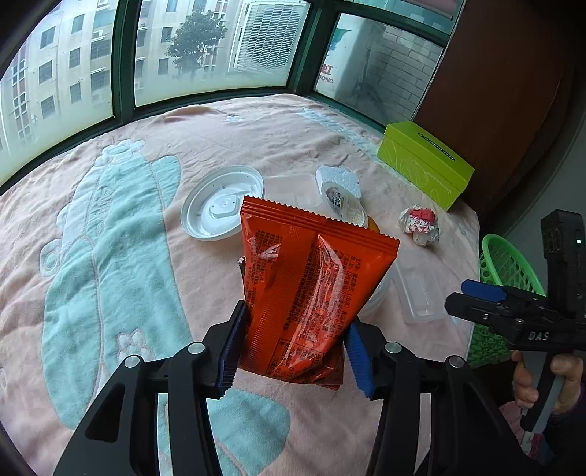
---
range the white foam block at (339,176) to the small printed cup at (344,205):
0.079 m
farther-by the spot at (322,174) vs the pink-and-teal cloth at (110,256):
0.124 m
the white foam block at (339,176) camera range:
0.306 m
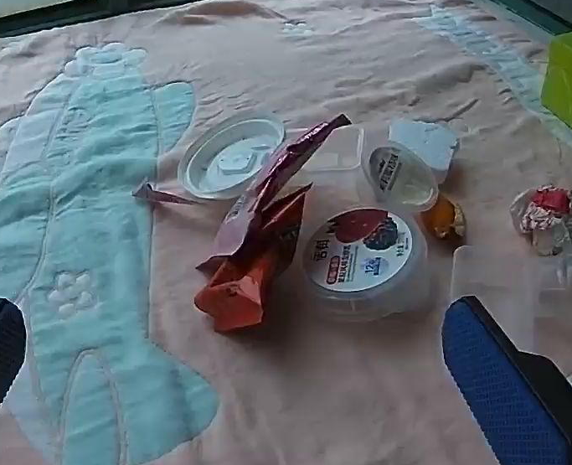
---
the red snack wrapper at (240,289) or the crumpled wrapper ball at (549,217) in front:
The red snack wrapper
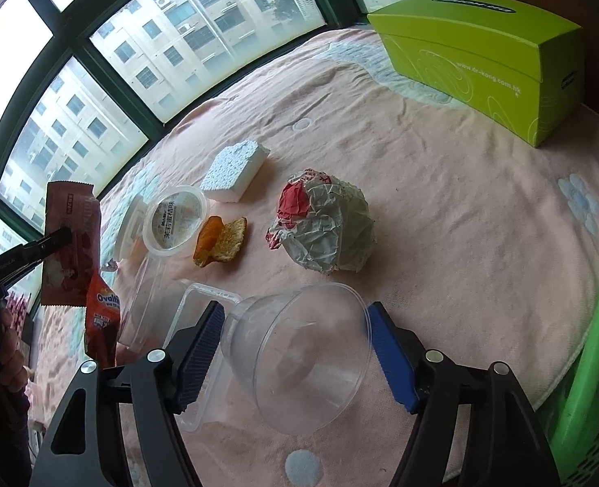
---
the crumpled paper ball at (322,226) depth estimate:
0.118 m
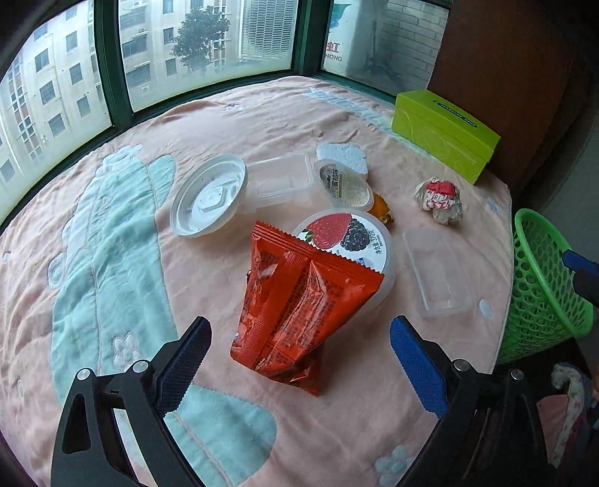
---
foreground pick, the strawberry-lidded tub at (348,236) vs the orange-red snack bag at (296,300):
The orange-red snack bag
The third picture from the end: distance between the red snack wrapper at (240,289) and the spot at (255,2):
0.562 m
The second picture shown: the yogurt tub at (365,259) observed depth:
0.333 m
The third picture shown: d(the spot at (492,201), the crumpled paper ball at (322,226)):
0.109 m
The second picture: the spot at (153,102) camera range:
0.507 m
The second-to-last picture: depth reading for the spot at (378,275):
0.133 m
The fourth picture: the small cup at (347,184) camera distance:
0.220 m
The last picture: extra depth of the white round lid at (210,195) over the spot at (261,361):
0.088 m
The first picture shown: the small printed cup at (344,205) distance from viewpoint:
0.249 m
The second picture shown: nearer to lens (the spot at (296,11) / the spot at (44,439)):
The spot at (44,439)
